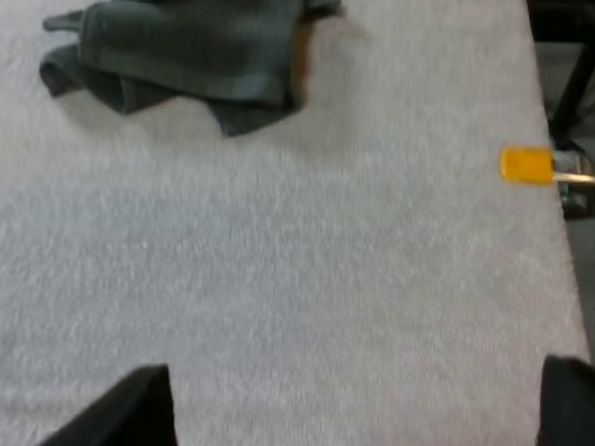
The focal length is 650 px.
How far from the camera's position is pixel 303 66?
51.1cm

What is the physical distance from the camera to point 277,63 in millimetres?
466

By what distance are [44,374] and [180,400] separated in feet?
0.290

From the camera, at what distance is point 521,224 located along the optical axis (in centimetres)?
43.5

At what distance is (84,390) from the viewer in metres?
0.405

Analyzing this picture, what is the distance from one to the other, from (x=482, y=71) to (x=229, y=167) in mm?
206

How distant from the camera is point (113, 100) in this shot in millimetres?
498

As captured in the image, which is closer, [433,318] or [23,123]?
[433,318]

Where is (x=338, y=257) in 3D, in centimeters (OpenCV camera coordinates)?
(2.8, 2.3, 43.4)

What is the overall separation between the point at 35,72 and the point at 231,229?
0.711 ft

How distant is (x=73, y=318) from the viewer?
1.404 ft

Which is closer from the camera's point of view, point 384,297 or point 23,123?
point 384,297

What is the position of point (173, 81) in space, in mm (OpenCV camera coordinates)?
(-88, -101, 475)

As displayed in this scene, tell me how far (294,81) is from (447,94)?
0.117m

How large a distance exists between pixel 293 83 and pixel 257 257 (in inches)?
5.78

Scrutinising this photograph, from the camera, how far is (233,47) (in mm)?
467

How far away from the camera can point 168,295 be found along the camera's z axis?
43.0cm

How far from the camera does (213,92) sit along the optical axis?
0.471 m

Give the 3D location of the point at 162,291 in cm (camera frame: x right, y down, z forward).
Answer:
(-8.9, 4.5, 43.2)

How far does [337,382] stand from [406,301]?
0.225 feet
